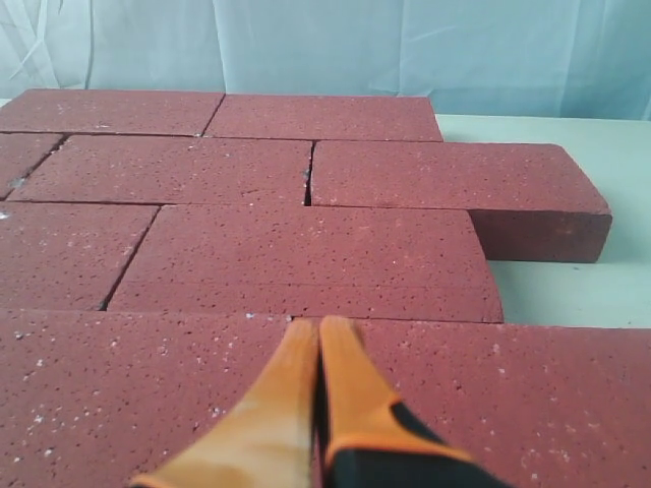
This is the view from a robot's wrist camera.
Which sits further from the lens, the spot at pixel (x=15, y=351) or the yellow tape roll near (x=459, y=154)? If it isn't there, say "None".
None

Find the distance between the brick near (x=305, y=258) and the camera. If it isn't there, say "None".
approximately 342 mm

